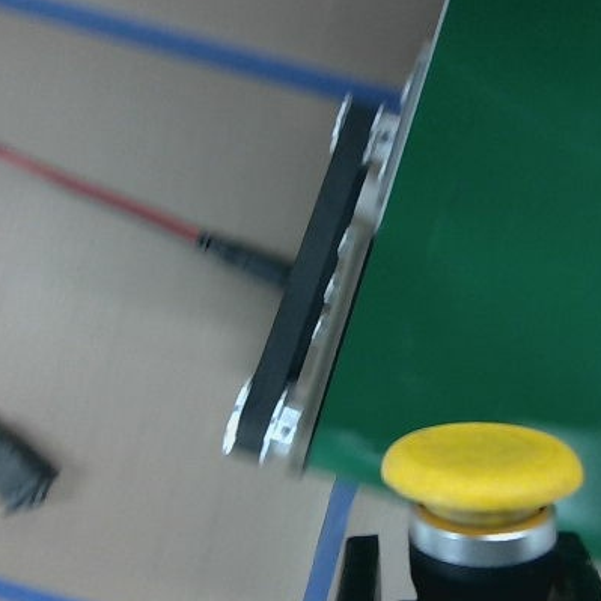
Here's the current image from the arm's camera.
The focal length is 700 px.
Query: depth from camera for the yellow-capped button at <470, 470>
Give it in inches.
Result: 5.2
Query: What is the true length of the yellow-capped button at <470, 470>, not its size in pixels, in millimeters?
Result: 40
